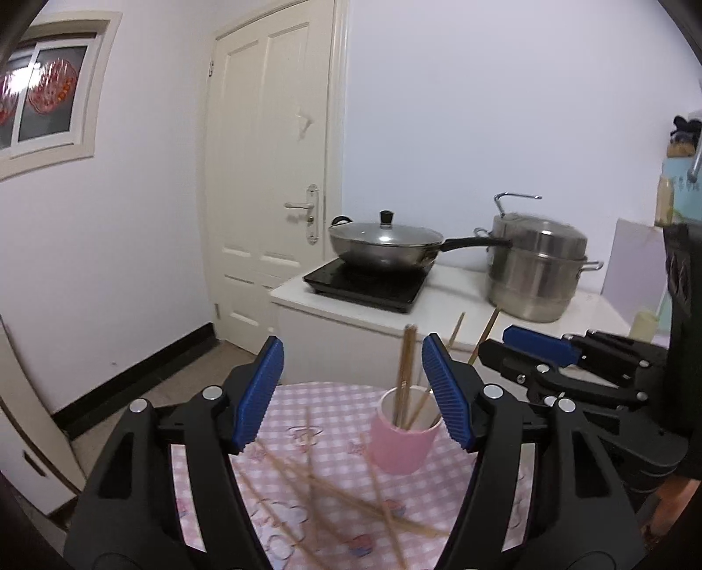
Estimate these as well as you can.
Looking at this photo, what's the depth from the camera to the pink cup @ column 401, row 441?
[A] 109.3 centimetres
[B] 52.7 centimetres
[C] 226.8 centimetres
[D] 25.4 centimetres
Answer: D
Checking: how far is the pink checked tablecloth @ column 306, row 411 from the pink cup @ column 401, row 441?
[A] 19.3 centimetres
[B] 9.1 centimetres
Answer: A
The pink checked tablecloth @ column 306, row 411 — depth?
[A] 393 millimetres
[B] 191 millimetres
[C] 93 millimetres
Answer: A
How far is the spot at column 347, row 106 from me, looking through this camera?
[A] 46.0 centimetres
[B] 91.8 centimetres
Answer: B
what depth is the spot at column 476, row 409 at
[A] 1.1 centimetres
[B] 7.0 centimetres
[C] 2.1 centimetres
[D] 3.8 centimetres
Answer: B
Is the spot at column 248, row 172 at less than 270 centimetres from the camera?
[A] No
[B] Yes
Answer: B
